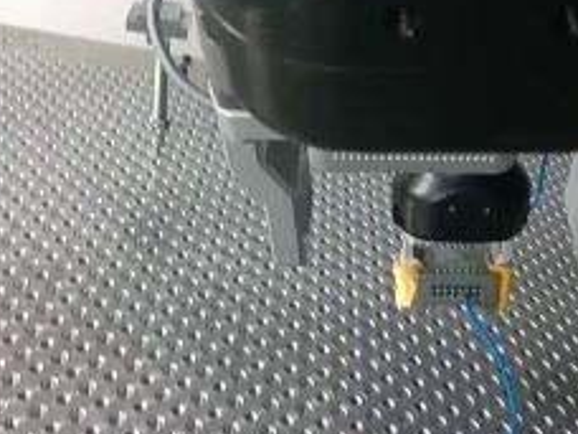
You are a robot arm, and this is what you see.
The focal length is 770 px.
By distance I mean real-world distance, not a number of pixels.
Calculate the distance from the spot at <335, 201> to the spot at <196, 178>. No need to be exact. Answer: roughly 11 centimeters
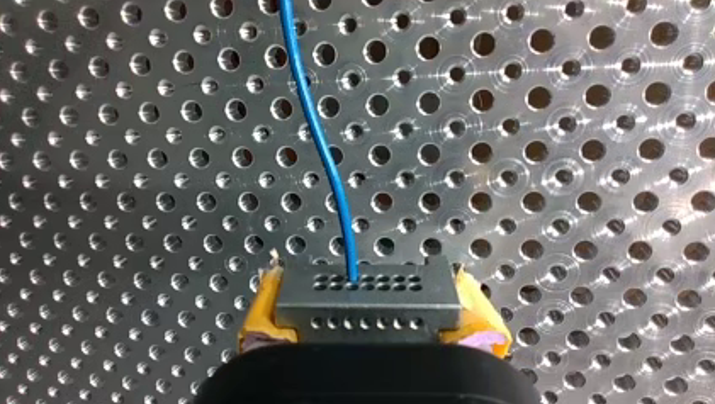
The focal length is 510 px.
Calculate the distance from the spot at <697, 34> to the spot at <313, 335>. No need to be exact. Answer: roughly 16 centimeters
